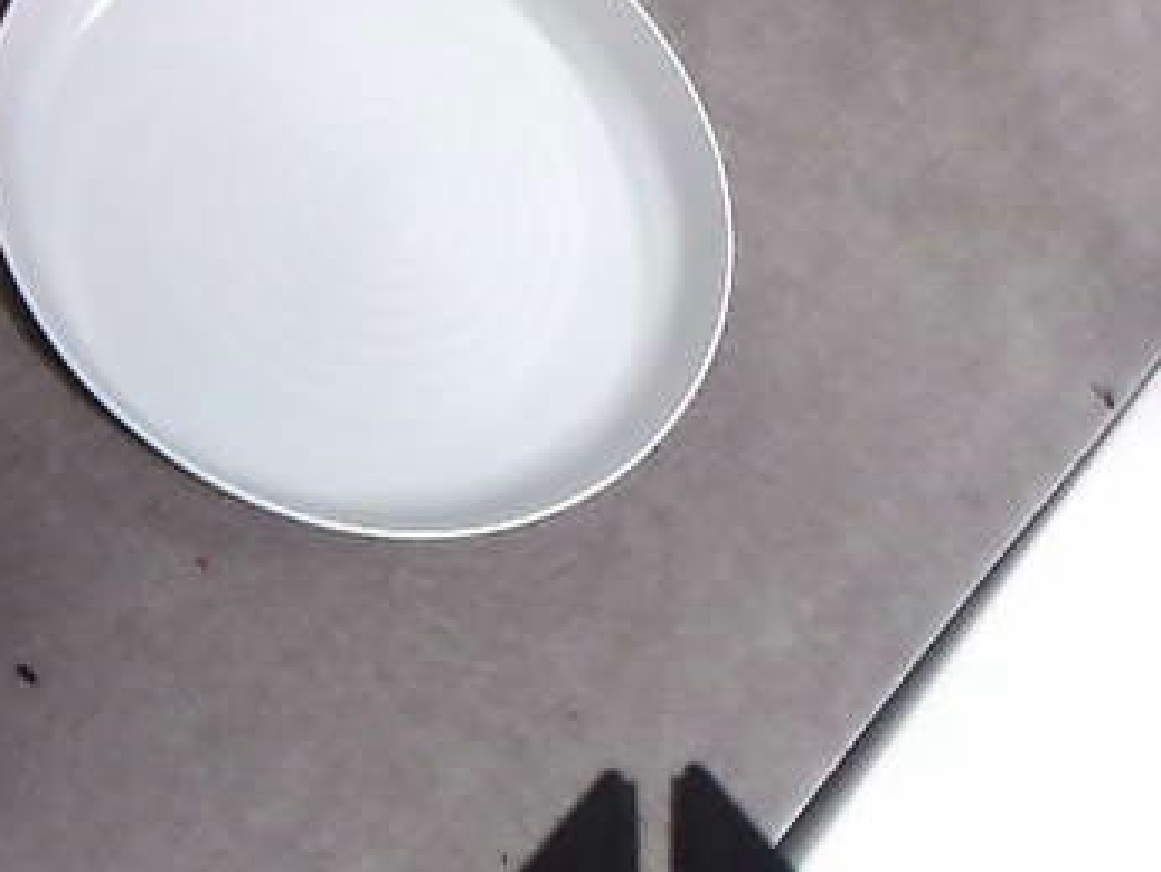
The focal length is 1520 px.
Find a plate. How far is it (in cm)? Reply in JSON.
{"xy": [350, 169], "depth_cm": 39.0}
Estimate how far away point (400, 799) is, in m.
0.352
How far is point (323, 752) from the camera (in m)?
0.347
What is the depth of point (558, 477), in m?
0.384
